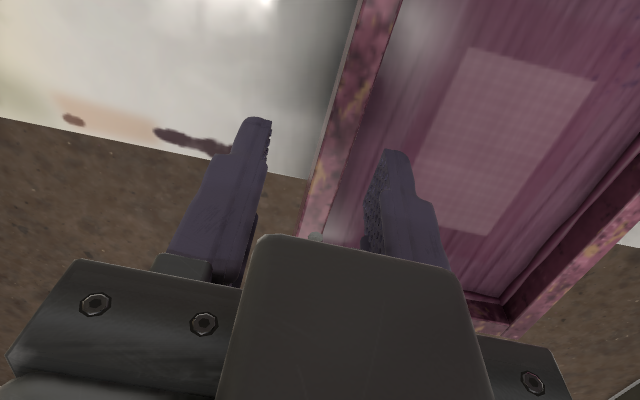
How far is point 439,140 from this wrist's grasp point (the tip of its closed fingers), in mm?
68

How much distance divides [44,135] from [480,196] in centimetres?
116.2

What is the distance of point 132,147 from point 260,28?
99.0 centimetres

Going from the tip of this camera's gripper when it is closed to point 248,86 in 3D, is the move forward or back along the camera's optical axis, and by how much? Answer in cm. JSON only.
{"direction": "forward", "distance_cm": 3.1}

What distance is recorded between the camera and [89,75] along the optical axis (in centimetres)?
18.8

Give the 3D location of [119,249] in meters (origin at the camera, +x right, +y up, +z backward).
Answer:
(-0.658, -0.163, -1.289)

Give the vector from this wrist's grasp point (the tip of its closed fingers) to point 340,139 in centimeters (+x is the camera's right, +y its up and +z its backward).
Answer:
(0.9, 1.1, -1.2)

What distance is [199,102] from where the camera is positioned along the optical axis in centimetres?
19.5

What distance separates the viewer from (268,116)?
0.650ft

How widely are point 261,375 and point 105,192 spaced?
1262 millimetres

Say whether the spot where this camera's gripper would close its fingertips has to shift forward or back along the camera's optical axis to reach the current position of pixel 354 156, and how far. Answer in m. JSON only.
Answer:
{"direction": "forward", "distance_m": 0.041}

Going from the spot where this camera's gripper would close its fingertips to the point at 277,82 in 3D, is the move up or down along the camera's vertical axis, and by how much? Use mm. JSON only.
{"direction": "up", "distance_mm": 41}

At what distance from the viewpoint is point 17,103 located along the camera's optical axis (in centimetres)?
19.9

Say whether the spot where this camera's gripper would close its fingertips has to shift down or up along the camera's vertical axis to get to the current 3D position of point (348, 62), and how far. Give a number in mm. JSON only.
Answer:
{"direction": "up", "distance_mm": 37}

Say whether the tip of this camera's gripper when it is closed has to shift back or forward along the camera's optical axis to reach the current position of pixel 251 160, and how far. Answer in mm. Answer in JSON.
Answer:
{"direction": "back", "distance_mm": 34}

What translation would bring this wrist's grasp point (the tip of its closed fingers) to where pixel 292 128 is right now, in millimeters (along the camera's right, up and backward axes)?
(-14, 22, -44)

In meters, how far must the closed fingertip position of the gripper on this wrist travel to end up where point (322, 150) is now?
0.017

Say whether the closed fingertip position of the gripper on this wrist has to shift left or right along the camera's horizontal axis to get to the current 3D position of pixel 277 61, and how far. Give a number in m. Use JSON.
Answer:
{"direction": "left", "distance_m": 0.020}

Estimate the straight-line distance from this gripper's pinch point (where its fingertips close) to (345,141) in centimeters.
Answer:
1.9

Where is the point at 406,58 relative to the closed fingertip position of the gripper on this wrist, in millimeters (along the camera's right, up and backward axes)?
(37, 46, -10)
